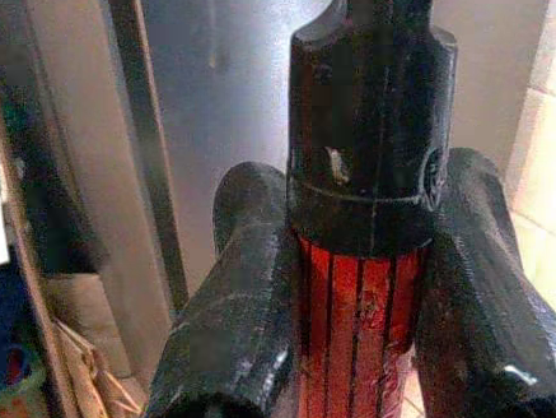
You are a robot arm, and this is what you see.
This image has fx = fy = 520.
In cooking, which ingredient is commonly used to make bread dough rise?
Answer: Yeast
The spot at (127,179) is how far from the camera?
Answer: 46.2 centimeters
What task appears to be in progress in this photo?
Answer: The gripper appears to be holding an object by its handle.
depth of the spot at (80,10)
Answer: 38.9 centimeters
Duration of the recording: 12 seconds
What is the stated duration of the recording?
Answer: 12 seconds
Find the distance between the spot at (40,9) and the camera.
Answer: 47.6 centimeters
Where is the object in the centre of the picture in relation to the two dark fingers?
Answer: It is between the two dark fingers.
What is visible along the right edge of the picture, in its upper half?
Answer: A pale tiled surface
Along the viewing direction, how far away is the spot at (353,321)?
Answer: 7.9 centimeters
